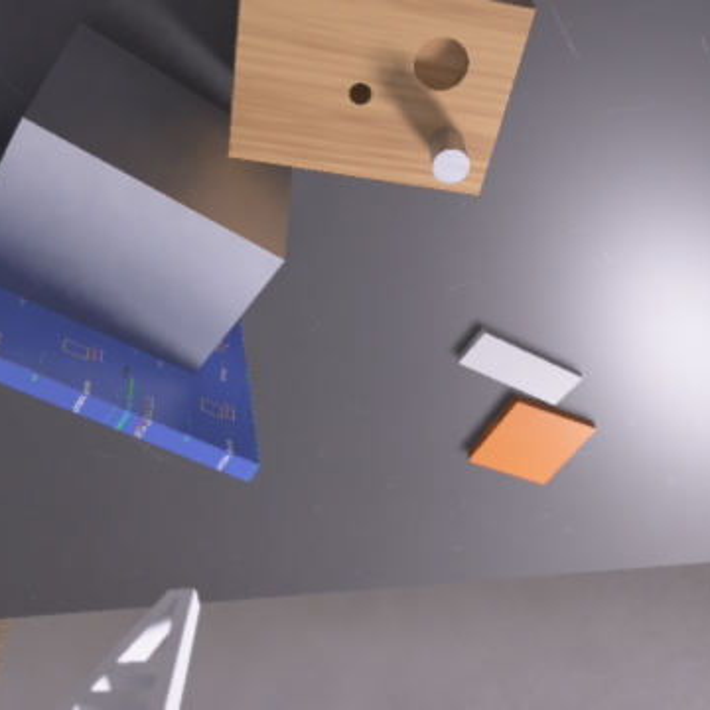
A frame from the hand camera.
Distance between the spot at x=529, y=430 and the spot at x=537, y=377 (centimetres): 4
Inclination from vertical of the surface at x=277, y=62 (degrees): 90
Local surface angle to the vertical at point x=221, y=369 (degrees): 16
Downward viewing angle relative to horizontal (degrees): 48
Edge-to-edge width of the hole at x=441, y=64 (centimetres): 2
